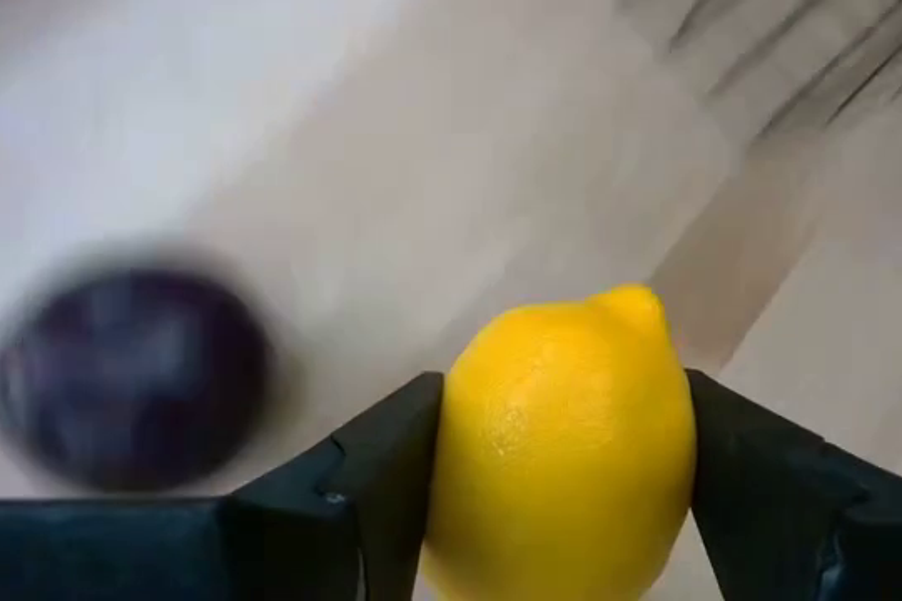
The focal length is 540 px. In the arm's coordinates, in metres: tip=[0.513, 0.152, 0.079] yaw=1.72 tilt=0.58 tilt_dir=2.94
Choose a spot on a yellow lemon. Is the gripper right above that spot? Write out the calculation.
Yellow lemon: at (563, 434)
Spot straight below the gripper: (559, 400)
Offset right in the image ≈ -0.008 m
Offset up in the image ≈ -0.005 m
Image right, in the arm's axes = (cos(yaw), sin(yaw)) = (cos(1.72), sin(1.72)) = (-0.149, 0.989)
Image up, in the arm's axes = (-sin(yaw), cos(yaw)) = (-0.989, -0.149)
Move = offset right * image right + offset up * image up = -0.008 * (-0.149, 0.989) + (-0.005) * (-0.989, -0.149) = (0.006, -0.007) m
Target = tip + move = (0.513, 0.152) + (0.006, -0.007) = (0.519, 0.145) m
Length of the move = sqrt(0.006^2 + (-0.007)^2) = 0.009 m
Lined up (within 0.02 m)? 0.009 < 0.02, so yes
